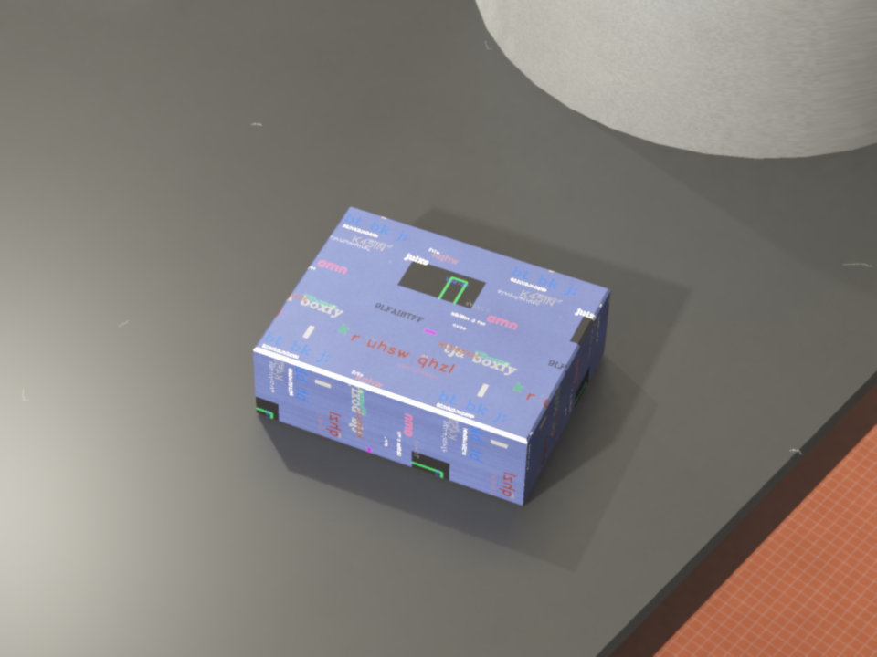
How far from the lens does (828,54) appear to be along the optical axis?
0.75 meters

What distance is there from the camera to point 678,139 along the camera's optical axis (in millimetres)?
785

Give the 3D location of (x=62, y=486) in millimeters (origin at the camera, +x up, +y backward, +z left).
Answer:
(-46, -681, 110)

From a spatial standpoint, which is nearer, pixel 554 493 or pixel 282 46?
pixel 554 493

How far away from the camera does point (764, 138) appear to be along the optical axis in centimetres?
77.9

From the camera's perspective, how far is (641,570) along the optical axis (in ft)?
2.18

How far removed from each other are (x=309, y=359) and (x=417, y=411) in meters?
0.04

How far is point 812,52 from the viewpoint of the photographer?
2.466 ft

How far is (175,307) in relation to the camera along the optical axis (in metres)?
0.73

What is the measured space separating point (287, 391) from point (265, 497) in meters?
0.03

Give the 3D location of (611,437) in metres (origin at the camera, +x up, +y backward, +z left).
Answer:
(-0.033, -0.699, -0.052)

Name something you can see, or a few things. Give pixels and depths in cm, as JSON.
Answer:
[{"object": "box", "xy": [432, 353], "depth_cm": 68.1}]

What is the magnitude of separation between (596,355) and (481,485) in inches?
2.40

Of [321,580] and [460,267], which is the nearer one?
[321,580]

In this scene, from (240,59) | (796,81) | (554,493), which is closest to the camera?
(554,493)

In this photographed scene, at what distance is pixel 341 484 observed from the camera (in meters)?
0.68

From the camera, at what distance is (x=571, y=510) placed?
2.228ft

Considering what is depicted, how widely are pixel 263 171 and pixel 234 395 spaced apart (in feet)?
0.33
